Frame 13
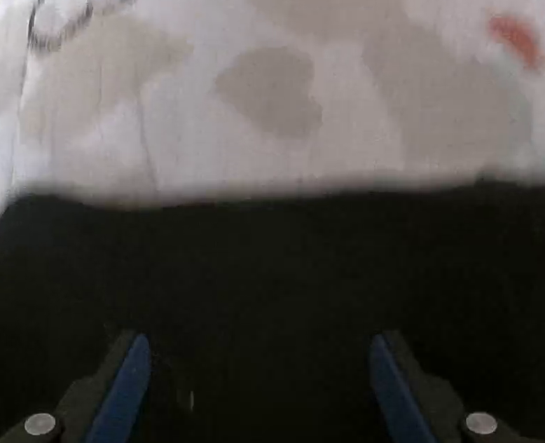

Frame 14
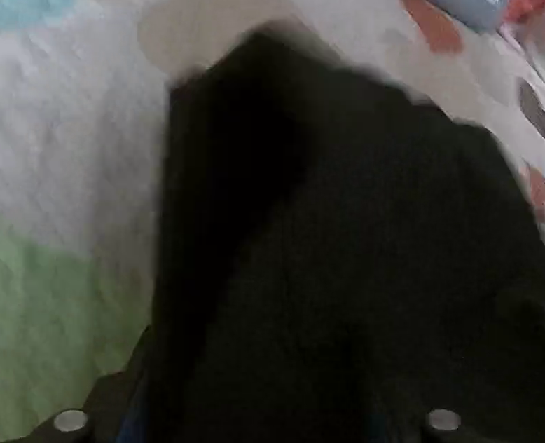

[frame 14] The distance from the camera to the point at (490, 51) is 40 centimeters.
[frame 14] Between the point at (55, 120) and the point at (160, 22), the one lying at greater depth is the point at (160, 22).
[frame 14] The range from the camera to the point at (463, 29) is 39 centimeters.
